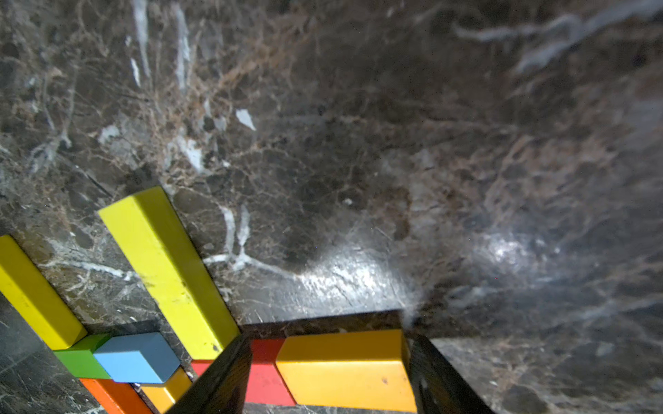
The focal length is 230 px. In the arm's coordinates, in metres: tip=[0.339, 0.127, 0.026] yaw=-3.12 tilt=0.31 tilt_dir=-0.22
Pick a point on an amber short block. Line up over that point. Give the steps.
Amber short block: pixel (339, 370)
Spot straight below the gripper: (338, 318)
Offset right in the picture ≈ 0.005 m
Offset up in the picture ≈ -0.012 m
Picture right, in the arm's axes = (cos(yaw), sin(yaw)) = (cos(-3.12), sin(-3.12)) = (-1.000, -0.022)
Picture up, in the arm's axes = (-sin(yaw), cos(yaw)) = (0.022, -1.000)
Move = offset right * picture right + offset up * picture up = 0.005 * (-1.000, -0.022) + (-0.012) * (0.022, -1.000) = (-0.005, 0.012) m
Goal = tip + move = (0.339, 0.127) + (-0.005, 0.012) = (0.334, 0.139) m
Distance to move = sqrt((-0.005)^2 + 0.012^2) = 0.013 m
Lined up before the move (within 0.02 m)? 0.013 < 0.02, so yes
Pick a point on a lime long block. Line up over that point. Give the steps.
Lime long block: pixel (141, 220)
Spot straight below the gripper: (338, 318)
Offset right in the picture ≈ -0.083 m
Offset up in the picture ≈ 0.042 m
Picture right, in the arm's axes = (cos(yaw), sin(yaw)) = (cos(-3.12), sin(-3.12)) = (-1.000, -0.022)
Picture up, in the arm's axes = (-sin(yaw), cos(yaw)) = (0.022, -1.000)
Move = offset right * picture right + offset up * picture up = -0.083 * (-1.000, -0.022) + 0.042 * (0.022, -1.000) = (0.084, -0.040) m
Goal = tip + move = (0.339, 0.127) + (0.084, -0.040) = (0.423, 0.087) m
Distance to move = sqrt(0.084^2 + (-0.040)^2) = 0.093 m
Lined up before the move (within 0.02 m)? 0.093 >= 0.02, so no
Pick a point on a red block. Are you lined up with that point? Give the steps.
Red block: pixel (266, 390)
Spot straight below the gripper: (338, 318)
Offset right in the picture ≈ -0.034 m
Offset up in the picture ≈ -0.043 m
Picture right, in the arm's axes = (cos(yaw), sin(yaw)) = (cos(-3.12), sin(-3.12)) = (-1.000, -0.022)
Picture up, in the arm's axes = (-sin(yaw), cos(yaw)) = (0.022, -1.000)
Move = offset right * picture right + offset up * picture up = -0.034 * (-1.000, -0.022) + (-0.043) * (0.022, -1.000) = (0.033, 0.044) m
Goal = tip + move = (0.339, 0.127) + (0.033, 0.044) = (0.372, 0.171) m
Distance to move = sqrt(0.033^2 + 0.044^2) = 0.055 m
Lined up (within 0.02 m)? 0.055 >= 0.02, so no
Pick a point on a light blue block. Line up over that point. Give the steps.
Light blue block: pixel (136, 358)
Spot straight below the gripper: (338, 318)
Offset right in the picture ≈ -0.131 m
Offset up in the picture ≈ -0.059 m
Picture right, in the arm's axes = (cos(yaw), sin(yaw)) = (cos(-3.12), sin(-3.12)) = (-1.000, -0.022)
Picture up, in the arm's axes = (-sin(yaw), cos(yaw)) = (0.022, -1.000)
Move = offset right * picture right + offset up * picture up = -0.131 * (-1.000, -0.022) + (-0.059) * (0.022, -1.000) = (0.130, 0.062) m
Goal = tip + move = (0.339, 0.127) + (0.130, 0.062) = (0.469, 0.189) m
Distance to move = sqrt(0.130^2 + 0.062^2) = 0.144 m
Lined up before the move (within 0.02 m)? 0.144 >= 0.02, so no
